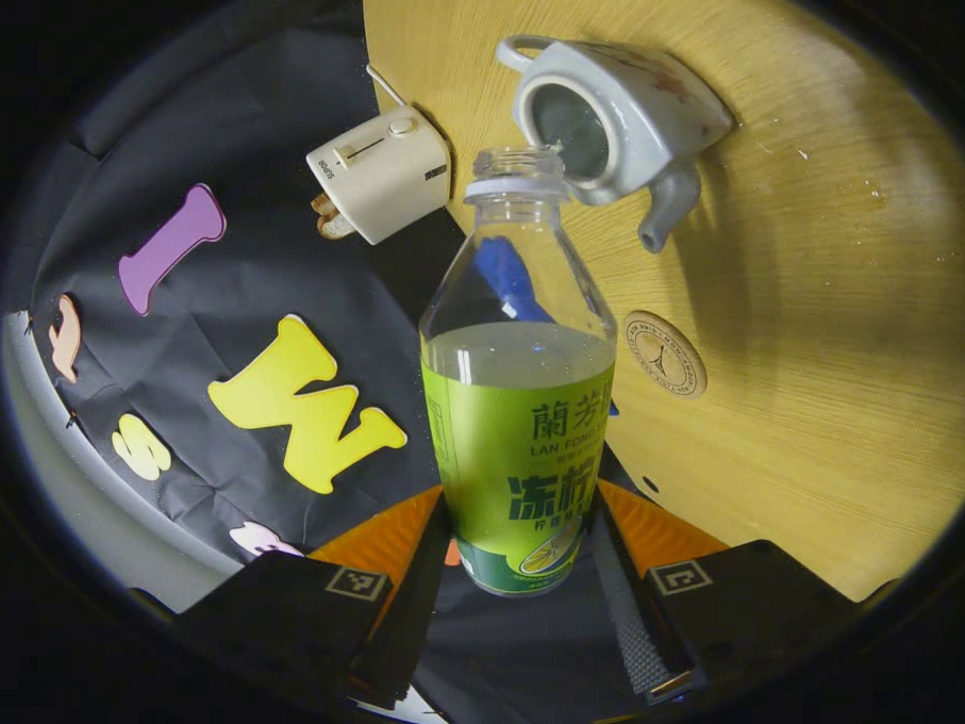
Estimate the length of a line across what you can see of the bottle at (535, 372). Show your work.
Physical size ≈ 5.3 cm
Opposite edges: (422, 372), (613, 372)
Size in pixels = 613 − 422 = 191 px
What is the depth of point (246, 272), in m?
0.433
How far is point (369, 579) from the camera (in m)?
0.062
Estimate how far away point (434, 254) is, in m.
0.519
